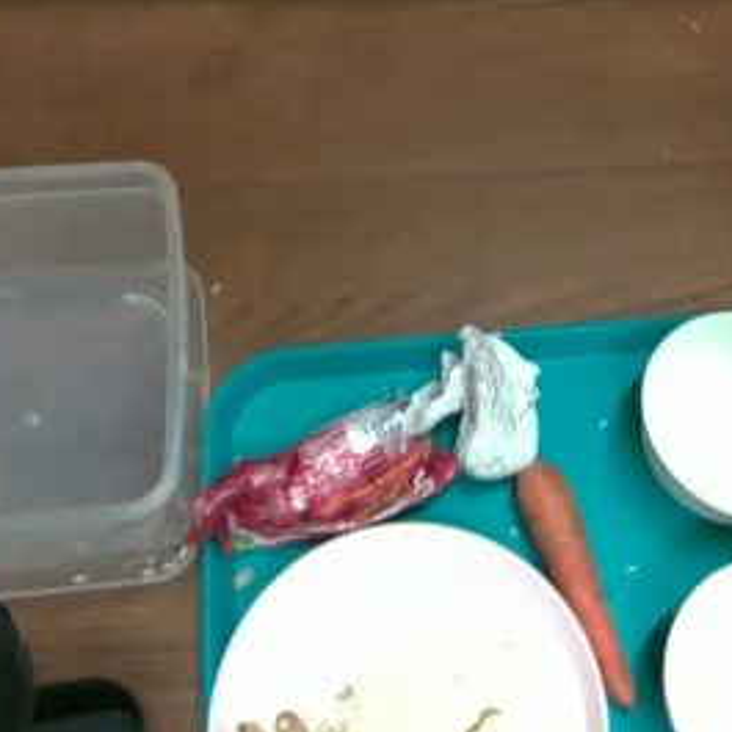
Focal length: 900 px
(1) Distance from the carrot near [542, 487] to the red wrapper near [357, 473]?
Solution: Just about 9.7 centimetres.
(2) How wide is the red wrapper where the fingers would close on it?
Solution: Just about 5.1 centimetres.
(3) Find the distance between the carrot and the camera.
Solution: It's 47.0 centimetres away.
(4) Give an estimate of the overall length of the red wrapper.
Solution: Looks like 13.0 centimetres.
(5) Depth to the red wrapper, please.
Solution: Somewhere near 47.2 centimetres.
